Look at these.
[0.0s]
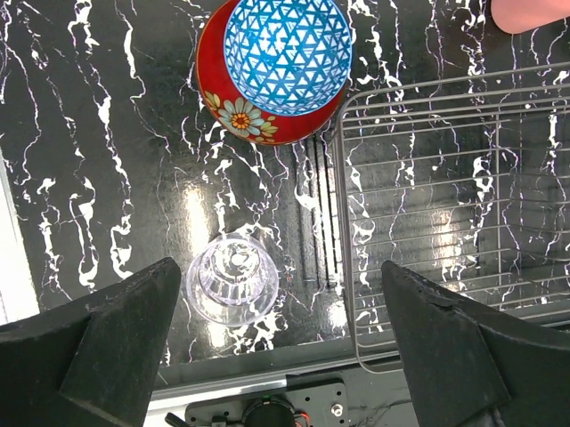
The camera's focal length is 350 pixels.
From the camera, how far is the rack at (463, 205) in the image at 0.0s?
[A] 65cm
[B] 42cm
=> [B] 42cm
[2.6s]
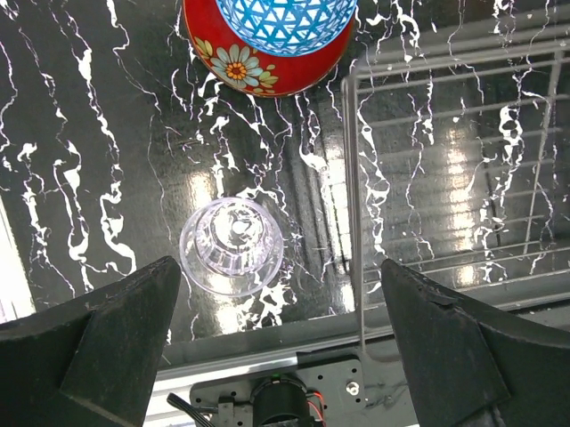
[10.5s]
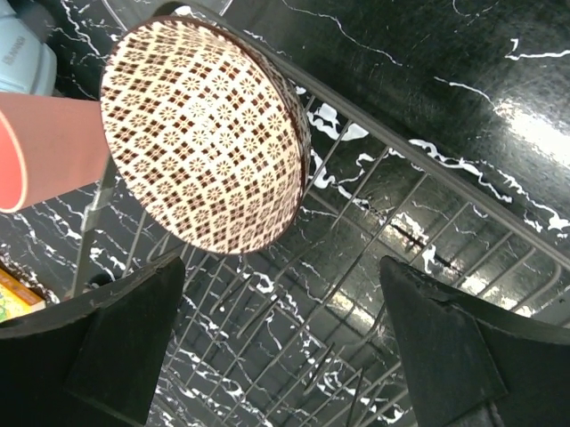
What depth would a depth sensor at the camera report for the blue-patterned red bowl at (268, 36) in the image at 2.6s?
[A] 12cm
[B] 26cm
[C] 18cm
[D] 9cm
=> [B] 26cm
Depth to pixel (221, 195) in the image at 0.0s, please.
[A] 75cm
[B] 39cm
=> [B] 39cm
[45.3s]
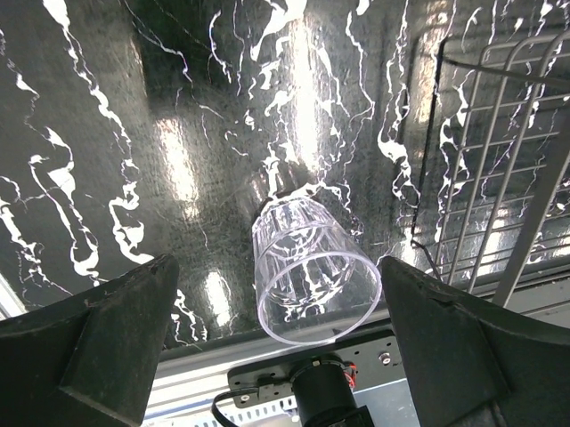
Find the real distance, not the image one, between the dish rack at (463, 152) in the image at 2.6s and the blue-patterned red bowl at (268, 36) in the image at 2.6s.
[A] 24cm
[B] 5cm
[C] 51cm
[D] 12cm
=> [A] 24cm
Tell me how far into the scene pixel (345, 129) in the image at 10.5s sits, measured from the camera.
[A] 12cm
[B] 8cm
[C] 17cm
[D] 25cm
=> [D] 25cm
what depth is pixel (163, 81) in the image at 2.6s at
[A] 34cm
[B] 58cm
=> [A] 34cm
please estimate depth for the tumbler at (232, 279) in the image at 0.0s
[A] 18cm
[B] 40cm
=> [B] 40cm
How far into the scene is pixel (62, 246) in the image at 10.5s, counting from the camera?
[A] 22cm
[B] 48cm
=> [B] 48cm
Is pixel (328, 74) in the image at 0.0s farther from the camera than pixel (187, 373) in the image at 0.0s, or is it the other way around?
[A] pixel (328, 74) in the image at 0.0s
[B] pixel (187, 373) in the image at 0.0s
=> [B] pixel (187, 373) in the image at 0.0s
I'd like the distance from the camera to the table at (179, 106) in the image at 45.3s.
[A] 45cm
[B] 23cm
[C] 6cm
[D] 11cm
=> [B] 23cm
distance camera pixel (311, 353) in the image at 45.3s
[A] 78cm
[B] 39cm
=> [B] 39cm
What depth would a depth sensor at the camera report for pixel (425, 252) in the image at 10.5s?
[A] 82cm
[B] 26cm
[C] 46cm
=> [B] 26cm
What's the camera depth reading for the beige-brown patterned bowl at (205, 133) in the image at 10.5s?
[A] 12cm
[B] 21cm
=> [B] 21cm
